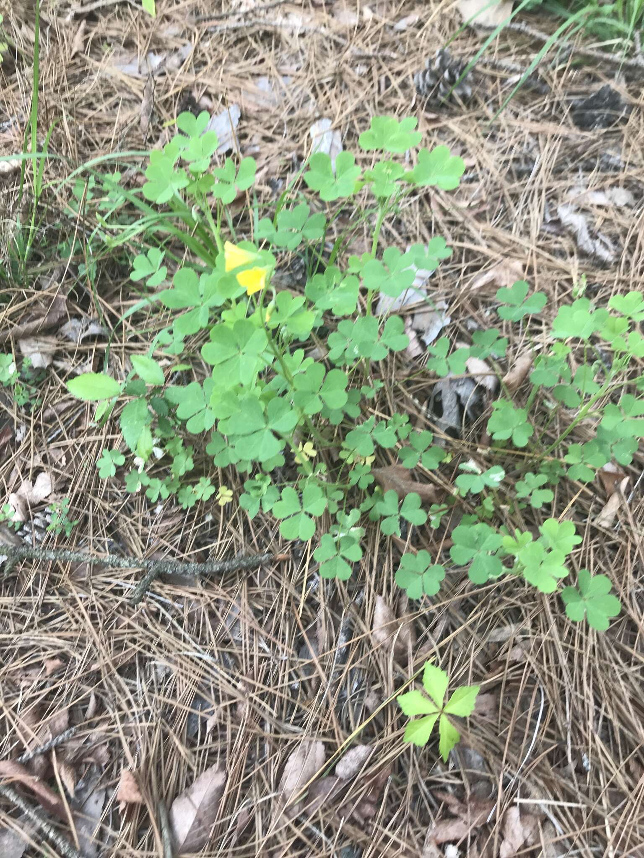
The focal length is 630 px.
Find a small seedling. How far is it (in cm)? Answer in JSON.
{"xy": [436, 709], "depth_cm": 30.0}
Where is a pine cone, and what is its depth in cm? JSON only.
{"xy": [442, 78], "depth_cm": 46.0}
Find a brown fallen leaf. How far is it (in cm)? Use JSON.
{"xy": [198, 809], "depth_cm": 31.6}
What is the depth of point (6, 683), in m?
0.350
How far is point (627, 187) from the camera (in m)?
0.431
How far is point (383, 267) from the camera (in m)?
0.343
